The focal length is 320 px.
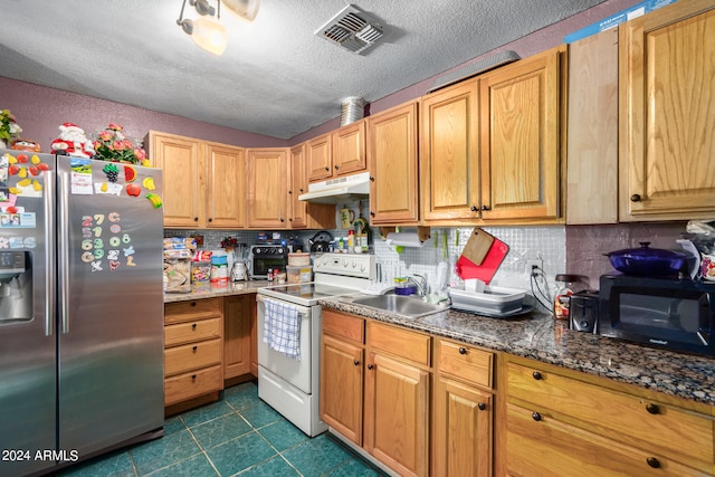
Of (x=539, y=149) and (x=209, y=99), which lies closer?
(x=539, y=149)

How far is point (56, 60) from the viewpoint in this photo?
2082mm

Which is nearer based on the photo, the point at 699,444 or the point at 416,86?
the point at 699,444

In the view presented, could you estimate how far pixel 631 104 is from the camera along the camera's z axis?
4.15 feet

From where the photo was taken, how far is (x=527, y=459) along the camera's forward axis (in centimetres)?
122

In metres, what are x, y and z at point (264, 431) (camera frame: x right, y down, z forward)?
(-0.63, 1.31, 2.19)

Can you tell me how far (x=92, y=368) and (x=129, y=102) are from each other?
211 centimetres

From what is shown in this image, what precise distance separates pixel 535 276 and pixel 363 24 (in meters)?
1.68

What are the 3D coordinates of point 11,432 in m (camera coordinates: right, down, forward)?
(-1.83, 1.03, 1.71)

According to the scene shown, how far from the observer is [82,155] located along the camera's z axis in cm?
200

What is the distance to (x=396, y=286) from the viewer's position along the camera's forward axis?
7.73ft

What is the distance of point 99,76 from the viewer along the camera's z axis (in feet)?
7.51

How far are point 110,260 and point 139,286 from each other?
23cm

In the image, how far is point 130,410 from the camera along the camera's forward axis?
80.5 inches

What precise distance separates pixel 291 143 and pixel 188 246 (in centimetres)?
174

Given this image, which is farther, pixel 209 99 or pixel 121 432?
pixel 209 99

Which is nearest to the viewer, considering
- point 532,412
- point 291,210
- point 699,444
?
point 699,444

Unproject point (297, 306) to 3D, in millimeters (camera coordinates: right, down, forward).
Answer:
(-403, 460, 2184)

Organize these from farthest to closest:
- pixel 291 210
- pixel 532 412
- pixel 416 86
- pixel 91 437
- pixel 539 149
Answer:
pixel 291 210
pixel 416 86
pixel 91 437
pixel 539 149
pixel 532 412

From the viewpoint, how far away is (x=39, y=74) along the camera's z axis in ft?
7.38

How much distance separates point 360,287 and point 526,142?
1573 mm

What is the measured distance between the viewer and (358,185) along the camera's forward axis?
2.36 m

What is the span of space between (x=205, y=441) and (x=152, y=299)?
0.98 metres
